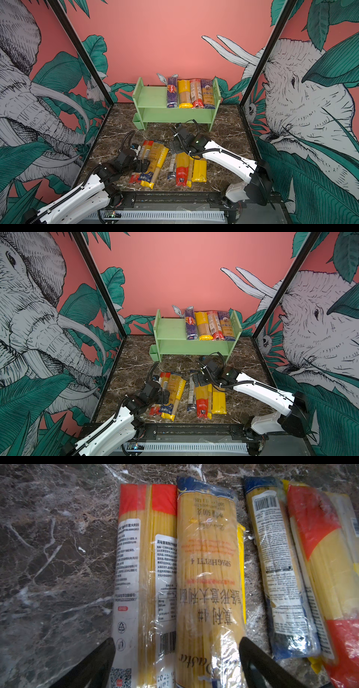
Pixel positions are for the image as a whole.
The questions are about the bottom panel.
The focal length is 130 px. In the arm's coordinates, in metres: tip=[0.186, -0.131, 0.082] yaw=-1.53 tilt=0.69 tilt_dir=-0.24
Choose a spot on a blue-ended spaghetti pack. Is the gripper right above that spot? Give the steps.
Blue-ended spaghetti pack: at (209, 551)
Going straight down, the gripper lands at: (166, 631)
Error right in the image ~ 0.043 m
Error up in the image ~ 0.078 m
Image right, in the arm's axes = (cos(yaw), sin(yaw)) = (cos(-1.53), sin(-1.53)) = (0.041, -0.999)
Image up, in the arm's axes = (-sin(yaw), cos(yaw)) = (0.999, 0.041)
Move = error right * image right + error up * image up = 0.043 * (0.041, -0.999) + 0.078 * (0.999, 0.041) = (0.080, -0.040) m
Target = tip + move = (0.186, -0.131) + (0.080, -0.040) = (0.266, -0.171) m
Distance to move = sqrt(0.080**2 + (-0.040)**2) = 0.089 m
Lined up (within 0.02 m)? 0.089 >= 0.02, so no
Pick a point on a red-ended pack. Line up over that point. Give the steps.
Red-ended pack: at (136, 551)
Going straight down, the gripper lands at: (166, 631)
Error right in the image ~ -0.035 m
Error up in the image ~ 0.081 m
Image right, in the arm's axes = (cos(yaw), sin(yaw)) = (cos(-1.53), sin(-1.53)) = (0.041, -0.999)
Image up, in the arm's axes = (-sin(yaw), cos(yaw)) = (0.999, 0.041)
Move = error right * image right + error up * image up = -0.035 * (0.041, -0.999) + 0.081 * (0.999, 0.041) = (0.079, 0.038) m
Target = tip + move = (0.186, -0.131) + (0.079, 0.038) = (0.265, -0.093) m
Distance to move = sqrt(0.079**2 + 0.038**2) = 0.088 m
Lined up before moving (within 0.02 m)? 0.088 >= 0.02, so no
